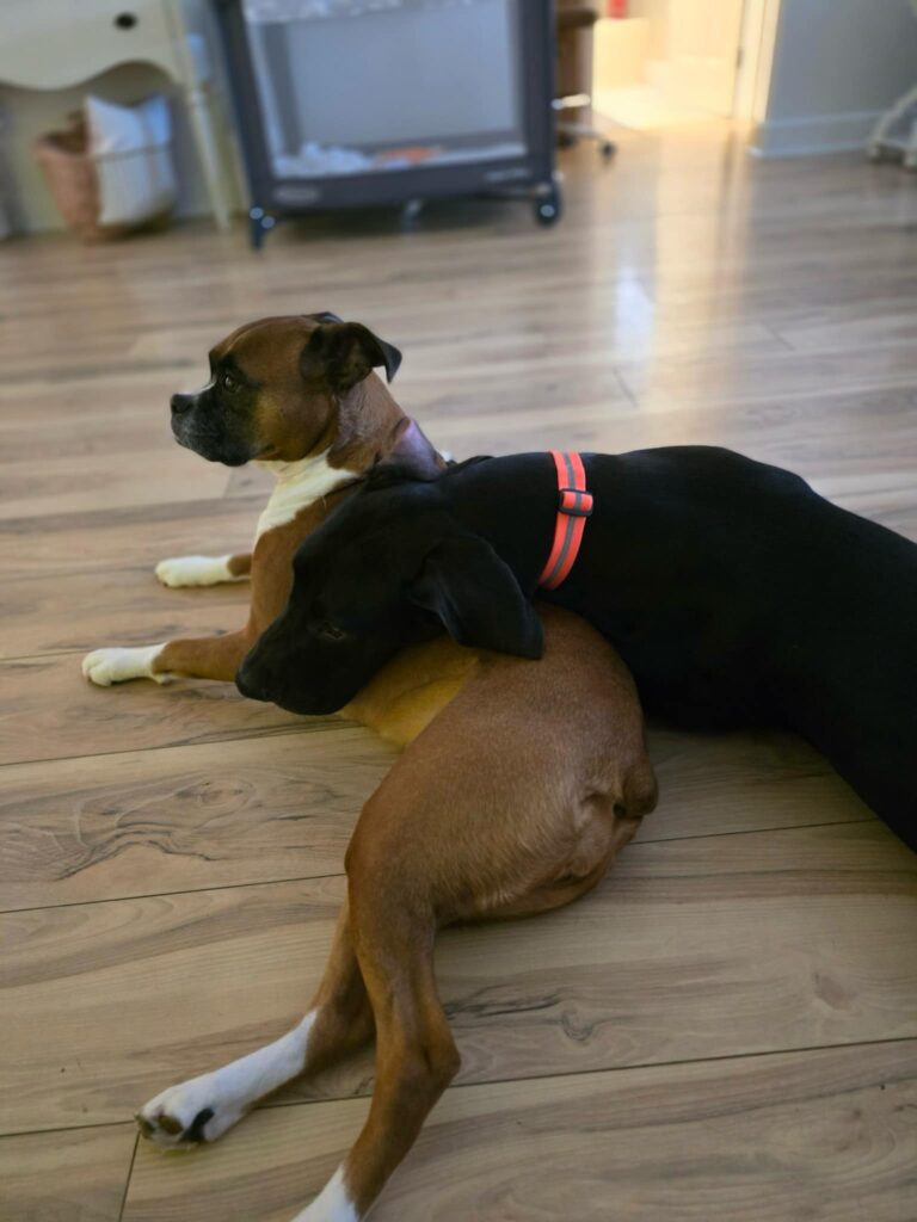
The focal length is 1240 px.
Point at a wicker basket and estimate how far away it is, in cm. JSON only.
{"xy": [85, 180], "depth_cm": 325.6}
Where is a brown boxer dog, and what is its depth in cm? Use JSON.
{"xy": [307, 452], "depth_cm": 137.3}
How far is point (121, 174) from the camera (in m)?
3.211
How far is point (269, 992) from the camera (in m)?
1.141
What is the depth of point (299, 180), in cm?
304.6
